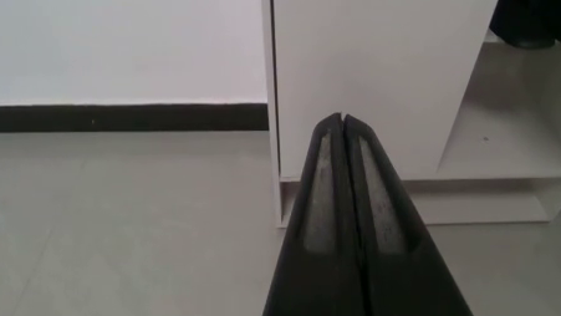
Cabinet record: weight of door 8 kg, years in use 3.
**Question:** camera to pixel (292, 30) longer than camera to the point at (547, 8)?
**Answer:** no

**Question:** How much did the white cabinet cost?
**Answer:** The photo can't show what the cabinet cost.

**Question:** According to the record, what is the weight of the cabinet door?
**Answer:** 8 kg

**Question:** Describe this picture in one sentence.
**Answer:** A black two-fingered gripper points towards a white cabinet with an open section on its right, standing by a white wall with a dark strip along its base.

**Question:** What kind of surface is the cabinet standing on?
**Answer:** It stands on a smooth, light grey floor.

